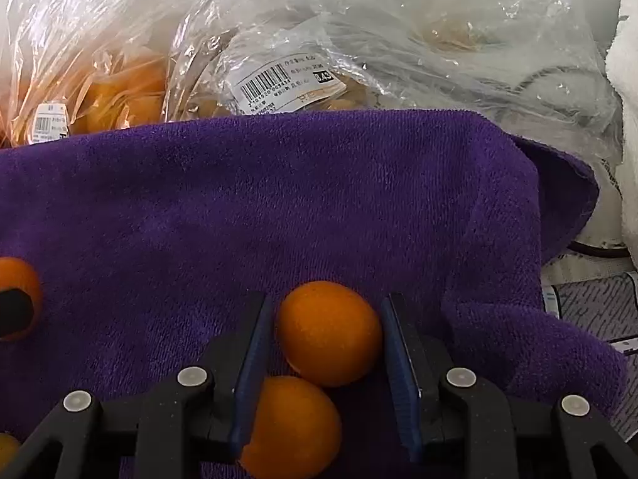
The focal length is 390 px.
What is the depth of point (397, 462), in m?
0.099
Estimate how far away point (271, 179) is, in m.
0.167
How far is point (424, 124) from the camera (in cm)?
14.5
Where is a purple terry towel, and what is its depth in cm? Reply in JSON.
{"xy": [147, 233], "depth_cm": 17.0}
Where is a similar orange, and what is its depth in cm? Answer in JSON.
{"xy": [328, 332], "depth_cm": 10.3}
